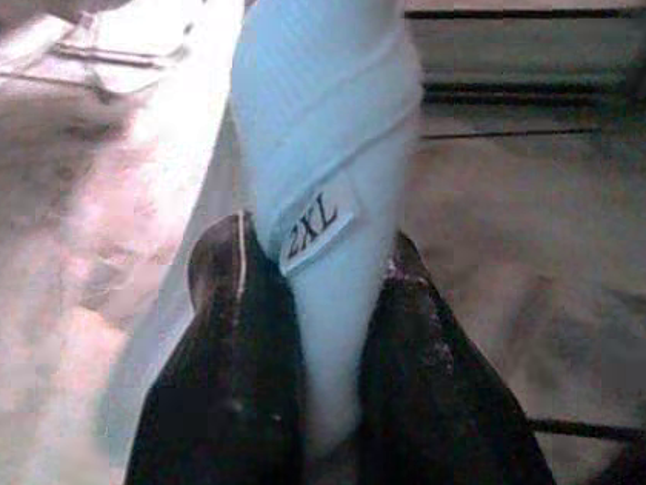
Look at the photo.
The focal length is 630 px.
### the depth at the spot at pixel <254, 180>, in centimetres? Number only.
7.0

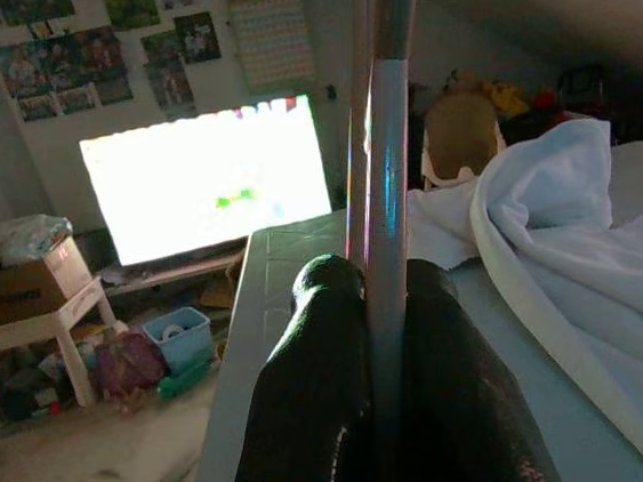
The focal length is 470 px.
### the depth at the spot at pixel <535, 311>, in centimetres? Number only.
26.0

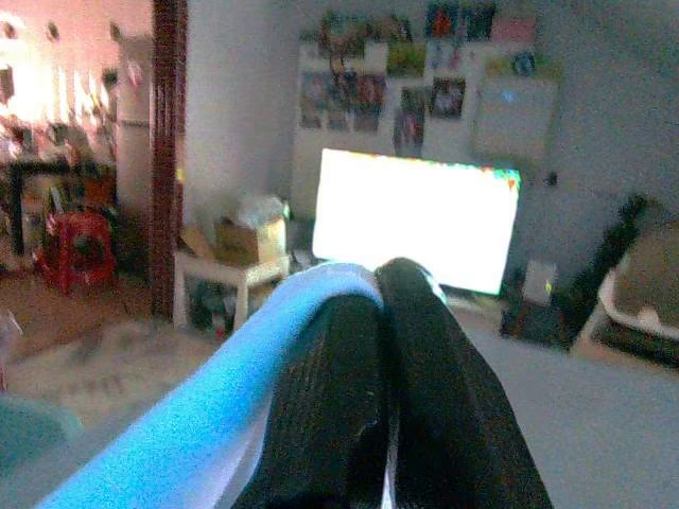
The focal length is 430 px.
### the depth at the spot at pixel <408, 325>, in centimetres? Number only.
7.3

